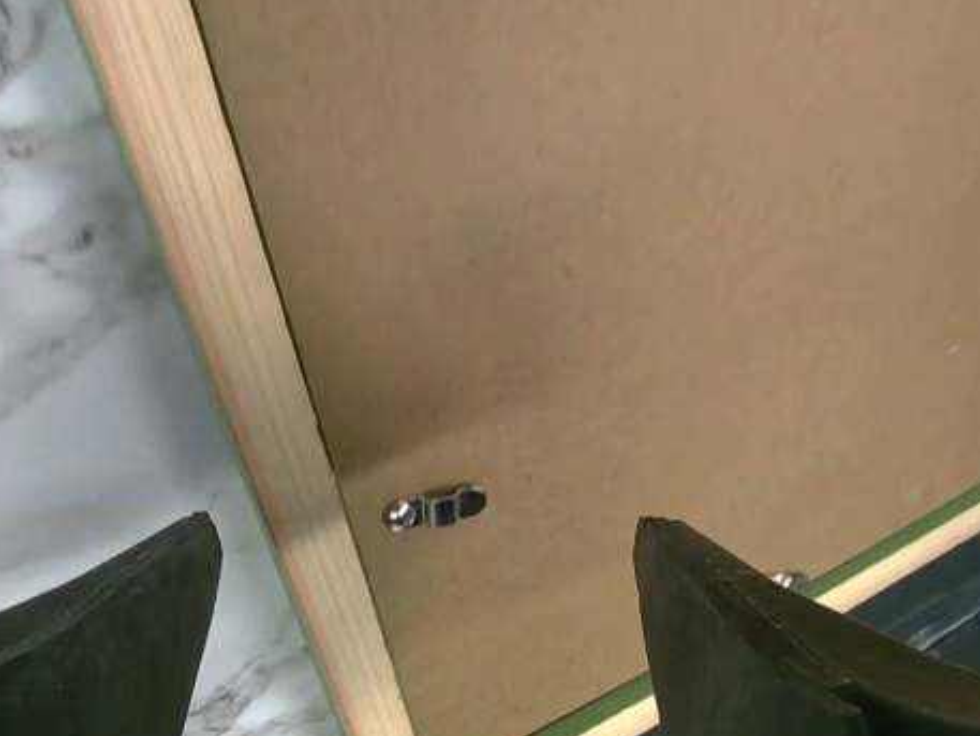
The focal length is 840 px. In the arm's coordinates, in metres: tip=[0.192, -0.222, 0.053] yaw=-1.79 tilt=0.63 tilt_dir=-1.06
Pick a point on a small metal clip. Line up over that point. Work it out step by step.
Small metal clip: at (436, 509)
Where the gripper would land: (364, 463)
Gap right in the image ~ 0.015 m
Gap up in the image ~ -0.014 m
Image right, in the arm's axes = (cos(yaw), sin(yaw)) = (cos(-1.79), sin(-1.79)) = (-0.217, -0.976)
Image up, in the arm's axes = (-sin(yaw), cos(yaw)) = (0.976, -0.217)
Move = gap right * image right + gap up * image up = 0.015 * (-0.217, -0.976) + (-0.014) * (0.976, -0.217) = (-0.017, -0.012) m
Target = tip + move = (0.192, -0.222) + (-0.017, -0.012) = (0.175, -0.234) m
Length of the move = sqrt((-0.017)**2 + (-0.012)**2) = 0.021 m
Lined up before the move (within 0.02 m)? 0.021 >= 0.02, so no
